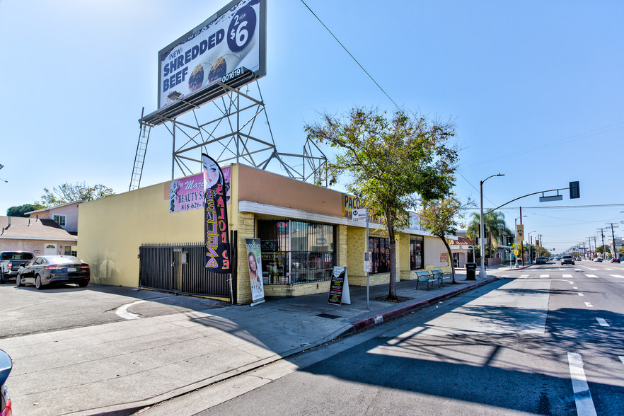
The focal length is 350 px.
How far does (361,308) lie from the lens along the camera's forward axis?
11.1 meters

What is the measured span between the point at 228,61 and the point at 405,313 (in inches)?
493

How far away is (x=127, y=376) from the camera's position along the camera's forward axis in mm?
5344

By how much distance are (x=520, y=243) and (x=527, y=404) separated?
193 ft

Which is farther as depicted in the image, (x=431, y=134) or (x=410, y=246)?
(x=410, y=246)

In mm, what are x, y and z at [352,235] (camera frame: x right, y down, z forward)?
(2200, 1473, 18766)

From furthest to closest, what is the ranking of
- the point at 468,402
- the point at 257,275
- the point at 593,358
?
1. the point at 257,275
2. the point at 593,358
3. the point at 468,402

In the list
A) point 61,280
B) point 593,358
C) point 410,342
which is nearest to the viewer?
point 593,358

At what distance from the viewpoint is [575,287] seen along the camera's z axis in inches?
718

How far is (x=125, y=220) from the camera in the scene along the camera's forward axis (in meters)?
16.6

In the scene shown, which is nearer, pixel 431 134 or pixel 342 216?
pixel 431 134

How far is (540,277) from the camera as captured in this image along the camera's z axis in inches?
1052

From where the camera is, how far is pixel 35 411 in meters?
4.12

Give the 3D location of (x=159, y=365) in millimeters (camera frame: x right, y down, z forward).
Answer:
(-2585, 2669, 5883)

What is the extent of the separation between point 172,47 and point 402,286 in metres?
17.4

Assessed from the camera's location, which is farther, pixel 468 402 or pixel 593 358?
pixel 593 358

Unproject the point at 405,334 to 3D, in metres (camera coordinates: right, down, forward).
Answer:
(2.21, 3.02, 8.26)

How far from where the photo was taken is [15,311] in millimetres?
9406

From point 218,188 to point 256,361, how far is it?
6169mm

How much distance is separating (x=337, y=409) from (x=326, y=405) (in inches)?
6.5

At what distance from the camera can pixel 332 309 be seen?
10.9 m

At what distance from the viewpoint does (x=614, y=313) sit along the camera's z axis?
10336 millimetres

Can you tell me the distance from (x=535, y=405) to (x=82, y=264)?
54.8 ft
